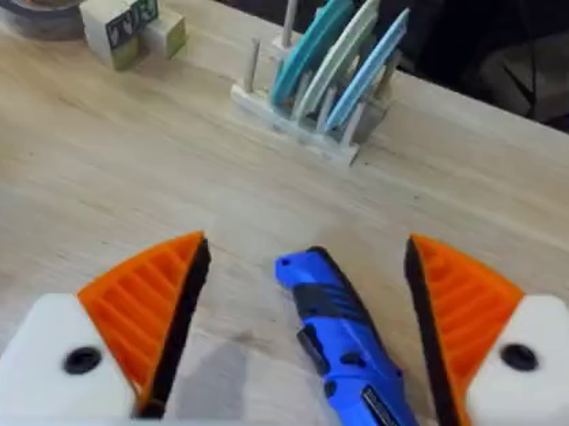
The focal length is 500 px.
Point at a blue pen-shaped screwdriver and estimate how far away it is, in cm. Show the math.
Pixel: (363, 384)
Opposite edges: (325, 389), (390, 358)
Apparent size = √((390 - 325)² + (389 - 358)²) = 72 px
True size ≈ 4.9 cm
Distance from the camera = focal length · true size / apparent size = 500 · 4.9 / 72 = 34.0 cm
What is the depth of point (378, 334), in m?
0.384
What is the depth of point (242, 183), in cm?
42.5
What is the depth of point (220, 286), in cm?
38.3
